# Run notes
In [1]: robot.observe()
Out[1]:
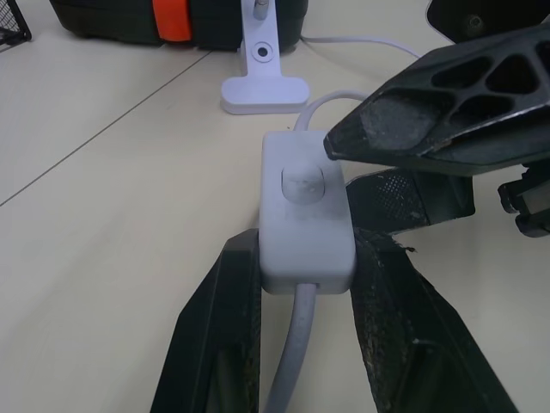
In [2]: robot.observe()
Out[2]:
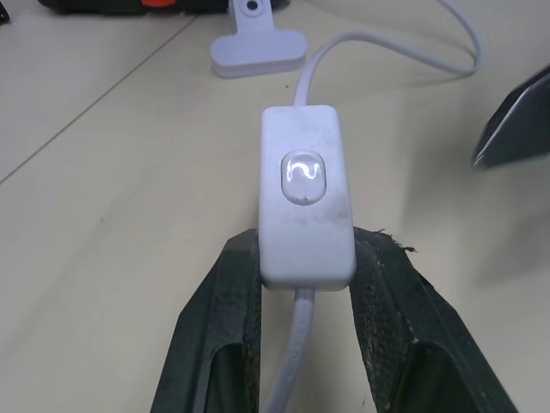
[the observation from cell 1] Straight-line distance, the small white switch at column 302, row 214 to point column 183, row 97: 23.7 centimetres.
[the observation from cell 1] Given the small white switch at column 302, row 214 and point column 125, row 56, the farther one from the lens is point column 125, row 56.
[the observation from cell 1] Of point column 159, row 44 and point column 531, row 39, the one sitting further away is point column 159, row 44.
